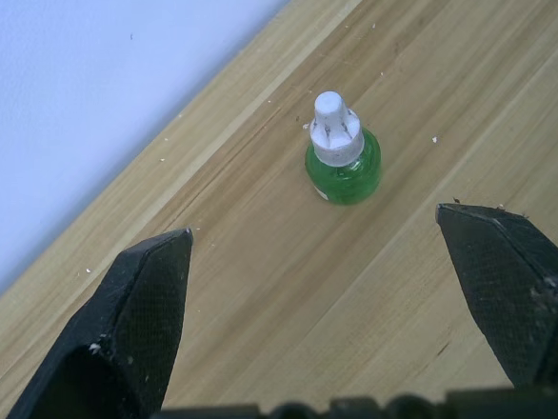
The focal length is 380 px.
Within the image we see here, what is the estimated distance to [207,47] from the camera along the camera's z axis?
0.963ft

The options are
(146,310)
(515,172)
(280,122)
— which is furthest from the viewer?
(280,122)

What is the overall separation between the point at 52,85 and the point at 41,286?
15.6cm

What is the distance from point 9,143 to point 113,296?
234mm

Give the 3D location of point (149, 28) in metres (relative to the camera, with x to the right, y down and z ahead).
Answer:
(-0.088, -0.124, 0.254)

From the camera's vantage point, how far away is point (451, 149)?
236mm

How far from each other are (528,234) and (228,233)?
8.12 inches

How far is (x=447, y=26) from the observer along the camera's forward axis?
271 mm

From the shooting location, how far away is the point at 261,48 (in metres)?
0.315

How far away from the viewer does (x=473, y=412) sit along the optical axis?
0.163 ft

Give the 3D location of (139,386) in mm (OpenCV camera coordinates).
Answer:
(-25, 31, 67)

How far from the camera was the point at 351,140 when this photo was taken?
0.615 feet

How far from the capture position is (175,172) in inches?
11.57

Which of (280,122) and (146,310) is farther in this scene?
(280,122)

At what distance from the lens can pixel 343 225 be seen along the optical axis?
9.40 inches

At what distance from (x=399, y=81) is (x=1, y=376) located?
0.361m

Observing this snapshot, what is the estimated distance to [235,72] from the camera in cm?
31.4

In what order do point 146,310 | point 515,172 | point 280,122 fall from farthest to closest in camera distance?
point 280,122, point 515,172, point 146,310

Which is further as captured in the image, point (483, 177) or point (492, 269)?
point (483, 177)

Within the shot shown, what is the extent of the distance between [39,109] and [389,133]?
0.758 ft

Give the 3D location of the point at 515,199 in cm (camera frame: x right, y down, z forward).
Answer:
(13.8, -0.6, 21.4)

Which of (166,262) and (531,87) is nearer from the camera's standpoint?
(166,262)

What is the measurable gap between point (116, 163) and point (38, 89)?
86mm
